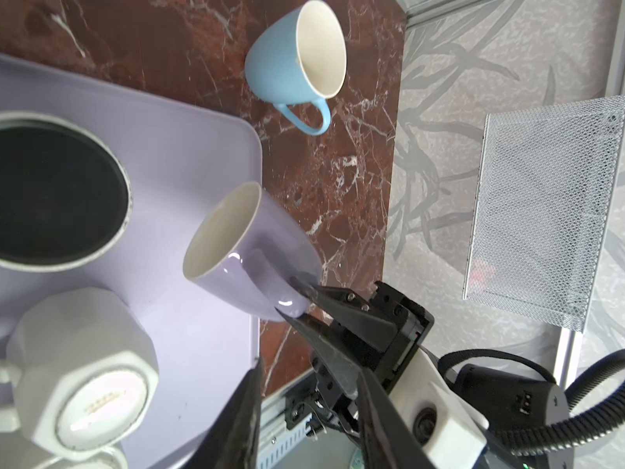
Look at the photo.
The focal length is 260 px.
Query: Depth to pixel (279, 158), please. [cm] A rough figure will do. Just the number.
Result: 39
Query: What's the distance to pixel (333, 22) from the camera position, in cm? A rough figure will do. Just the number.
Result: 28
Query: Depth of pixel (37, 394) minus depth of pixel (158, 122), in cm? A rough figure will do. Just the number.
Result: -11
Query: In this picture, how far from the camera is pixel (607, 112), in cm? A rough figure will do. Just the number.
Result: 43
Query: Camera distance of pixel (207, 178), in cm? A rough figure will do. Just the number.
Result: 30
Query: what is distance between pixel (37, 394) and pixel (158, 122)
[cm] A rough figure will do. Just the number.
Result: 22
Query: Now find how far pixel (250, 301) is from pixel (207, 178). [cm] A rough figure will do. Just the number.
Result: 18
